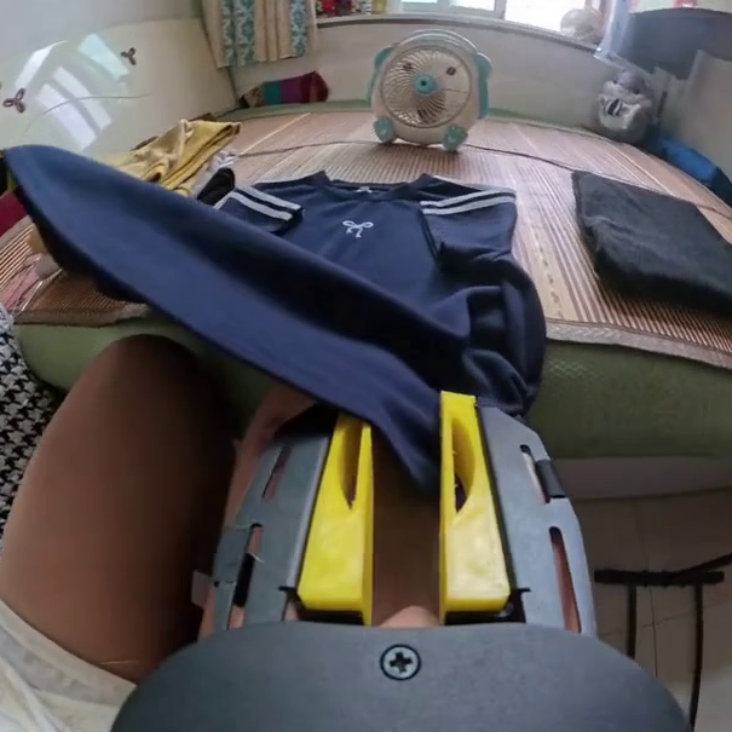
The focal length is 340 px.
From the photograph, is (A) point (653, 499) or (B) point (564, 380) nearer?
(B) point (564, 380)

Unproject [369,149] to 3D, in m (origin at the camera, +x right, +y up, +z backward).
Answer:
(-0.006, 0.574, -0.808)

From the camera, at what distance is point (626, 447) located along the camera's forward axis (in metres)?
0.34

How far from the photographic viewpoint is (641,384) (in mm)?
307

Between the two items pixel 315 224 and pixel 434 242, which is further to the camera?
pixel 315 224

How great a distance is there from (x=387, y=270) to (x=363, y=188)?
0.27 meters

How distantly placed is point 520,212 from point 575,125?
1.56 m

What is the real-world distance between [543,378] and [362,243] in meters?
0.31

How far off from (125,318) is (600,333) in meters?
0.63

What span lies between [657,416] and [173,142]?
0.86 metres

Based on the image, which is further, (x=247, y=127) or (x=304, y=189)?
(x=247, y=127)

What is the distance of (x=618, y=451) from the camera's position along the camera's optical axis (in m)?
0.35

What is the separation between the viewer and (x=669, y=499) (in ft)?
2.08

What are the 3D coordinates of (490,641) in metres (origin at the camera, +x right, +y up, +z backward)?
(0.019, -0.044, -0.040)

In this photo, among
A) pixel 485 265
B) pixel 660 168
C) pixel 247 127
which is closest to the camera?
pixel 485 265

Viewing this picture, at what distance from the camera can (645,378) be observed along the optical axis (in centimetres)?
30.5

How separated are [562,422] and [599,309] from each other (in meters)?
0.15

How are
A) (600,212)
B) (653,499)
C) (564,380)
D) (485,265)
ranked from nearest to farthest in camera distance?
(564,380), (485,265), (600,212), (653,499)

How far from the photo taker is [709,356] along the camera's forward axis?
28.7 cm

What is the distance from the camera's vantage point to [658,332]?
0.32 metres

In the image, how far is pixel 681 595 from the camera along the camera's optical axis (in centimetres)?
46.2

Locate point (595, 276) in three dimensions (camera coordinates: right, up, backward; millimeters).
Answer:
(312, 134, -393)

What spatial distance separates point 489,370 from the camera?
30.5 centimetres
